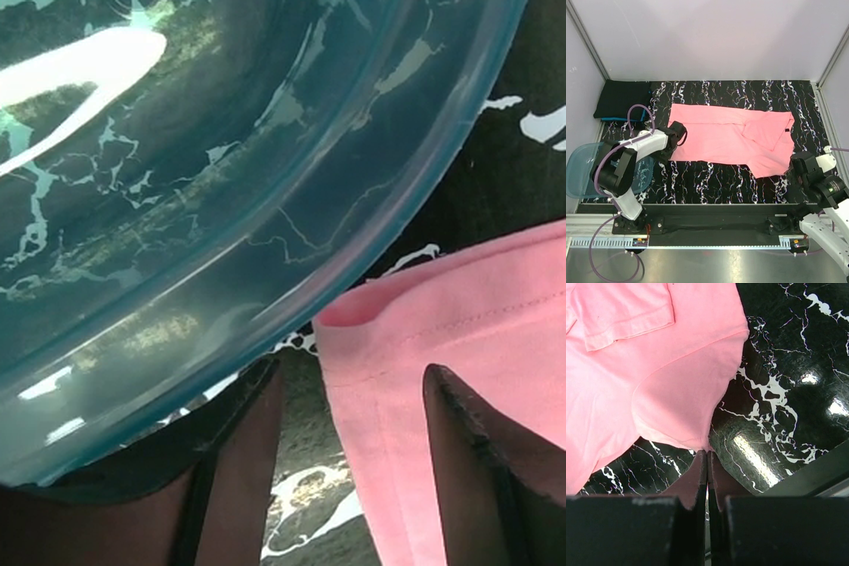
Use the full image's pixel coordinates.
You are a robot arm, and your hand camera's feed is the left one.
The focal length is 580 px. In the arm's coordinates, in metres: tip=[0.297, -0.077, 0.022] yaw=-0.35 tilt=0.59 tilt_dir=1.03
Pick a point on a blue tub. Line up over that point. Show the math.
Blue tub: at (181, 169)
Where the gripper would land: (345, 363)
Gap right in the image ≈ -0.042 m
Gap up in the image ≈ 0.053 m
Image right, in the arm's axes = (cos(yaw), sin(yaw)) = (cos(-0.35), sin(-0.35)) = (0.939, -0.343)
Image up, in the arm's axes = (-sin(yaw), cos(yaw)) = (0.343, 0.939)
Move = gap right * image right + gap up * image up = -0.042 * (0.939, -0.343) + 0.053 * (0.343, 0.939) = (-0.021, 0.064) m
Goal = tip + move = (0.297, -0.077) + (-0.021, 0.064) = (0.276, -0.013) m
Length of the move = sqrt((-0.021)^2 + 0.064^2) = 0.067 m
Lined up before the move (within 0.02 m)? 0.067 >= 0.02, so no
